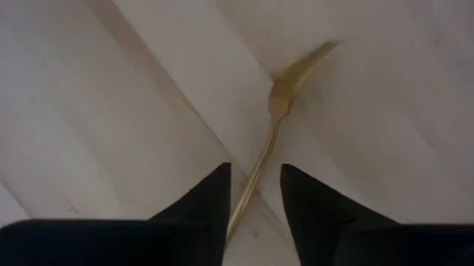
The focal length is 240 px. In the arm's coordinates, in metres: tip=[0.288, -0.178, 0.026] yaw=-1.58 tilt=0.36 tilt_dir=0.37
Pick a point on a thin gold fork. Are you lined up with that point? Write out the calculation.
Thin gold fork: at (278, 111)
Going straight down, the gripper lands at: (263, 165)
Gap right in the image ≈ 0.009 m
Gap up in the image ≈ 0.033 m
Image right, in the arm's axes = (cos(yaw), sin(yaw)) = (cos(-1.58), sin(-1.58)) = (-0.009, -1.000)
Image up, in the arm's axes = (-sin(yaw), cos(yaw)) = (1.000, -0.009)
Move = gap right · image right + gap up · image up = 0.009 · (-0.009, -1.000) + 0.033 · (1.000, -0.009) = (0.033, -0.009) m
New position = tip + move = (0.288, -0.178) + (0.033, -0.009) = (0.321, -0.187) m
Length of the move = √(0.033² + (-0.009)²) = 0.034 m
Lined up (within 0.02 m)? 0.034 ≥ 0.02, so no
